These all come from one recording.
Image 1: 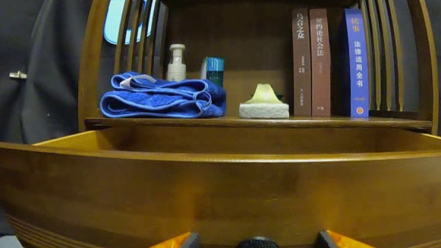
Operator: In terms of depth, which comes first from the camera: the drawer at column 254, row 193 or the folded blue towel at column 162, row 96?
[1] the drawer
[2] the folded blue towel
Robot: [1]
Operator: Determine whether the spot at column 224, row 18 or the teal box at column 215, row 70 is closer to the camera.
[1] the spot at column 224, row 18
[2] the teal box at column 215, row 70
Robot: [2]
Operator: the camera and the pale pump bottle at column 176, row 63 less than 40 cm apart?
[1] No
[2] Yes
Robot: [1]
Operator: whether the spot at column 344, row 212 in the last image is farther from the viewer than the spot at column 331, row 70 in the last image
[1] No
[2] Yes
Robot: [1]
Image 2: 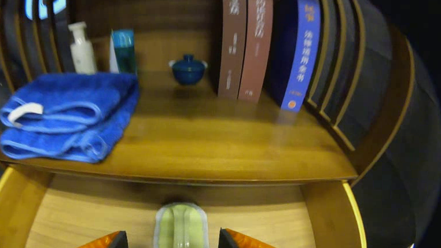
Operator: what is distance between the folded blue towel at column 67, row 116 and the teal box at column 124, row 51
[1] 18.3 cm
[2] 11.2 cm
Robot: [1]
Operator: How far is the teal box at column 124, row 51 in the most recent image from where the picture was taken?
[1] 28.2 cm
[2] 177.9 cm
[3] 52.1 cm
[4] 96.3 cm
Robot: [1]
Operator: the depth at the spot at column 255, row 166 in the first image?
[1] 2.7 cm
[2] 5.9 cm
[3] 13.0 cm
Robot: [3]
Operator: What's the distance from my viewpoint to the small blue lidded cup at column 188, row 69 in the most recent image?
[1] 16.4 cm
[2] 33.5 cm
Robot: [2]
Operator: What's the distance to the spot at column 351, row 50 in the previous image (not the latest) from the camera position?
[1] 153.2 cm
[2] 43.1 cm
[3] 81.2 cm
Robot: [2]
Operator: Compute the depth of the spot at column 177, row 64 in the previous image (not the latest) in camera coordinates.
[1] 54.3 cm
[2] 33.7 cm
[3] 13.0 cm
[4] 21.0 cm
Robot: [1]
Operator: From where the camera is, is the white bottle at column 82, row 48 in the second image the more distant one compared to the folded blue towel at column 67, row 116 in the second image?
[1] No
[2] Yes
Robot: [2]
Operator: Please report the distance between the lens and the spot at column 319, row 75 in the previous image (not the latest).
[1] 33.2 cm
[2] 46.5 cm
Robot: [2]
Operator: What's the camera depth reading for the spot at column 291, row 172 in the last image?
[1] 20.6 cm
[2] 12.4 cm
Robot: [1]
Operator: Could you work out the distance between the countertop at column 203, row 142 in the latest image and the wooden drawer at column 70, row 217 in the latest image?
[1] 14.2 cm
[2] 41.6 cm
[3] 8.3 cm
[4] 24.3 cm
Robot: [4]
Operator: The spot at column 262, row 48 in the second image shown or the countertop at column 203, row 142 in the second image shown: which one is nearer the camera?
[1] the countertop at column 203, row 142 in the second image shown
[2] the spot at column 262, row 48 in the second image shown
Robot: [1]
